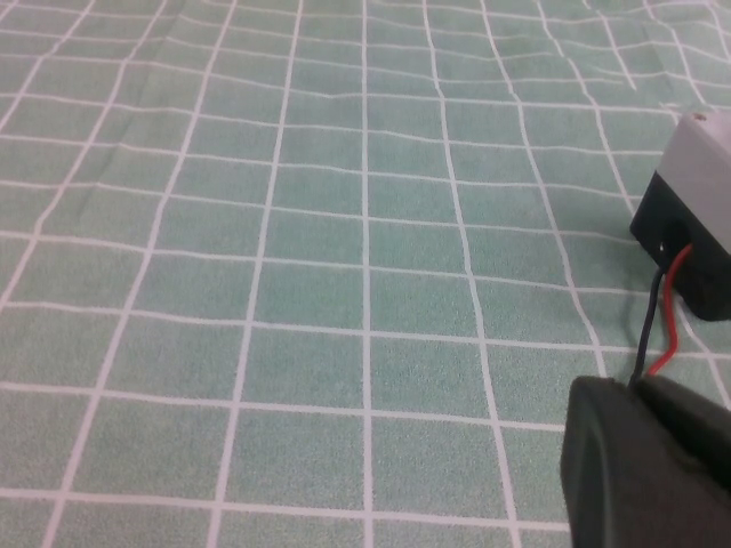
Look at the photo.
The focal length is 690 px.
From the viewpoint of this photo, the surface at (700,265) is 30.9 cm away.
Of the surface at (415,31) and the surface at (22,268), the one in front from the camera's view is the surface at (22,268).
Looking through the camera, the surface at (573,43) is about 51.6 cm away.
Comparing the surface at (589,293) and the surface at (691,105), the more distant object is the surface at (691,105).
